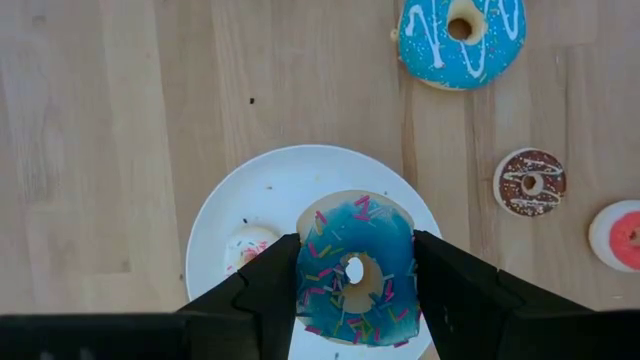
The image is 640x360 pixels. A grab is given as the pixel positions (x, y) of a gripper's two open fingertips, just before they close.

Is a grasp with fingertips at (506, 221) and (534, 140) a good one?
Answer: Yes

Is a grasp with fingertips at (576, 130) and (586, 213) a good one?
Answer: No

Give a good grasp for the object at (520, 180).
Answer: [[514, 227], [530, 134]]

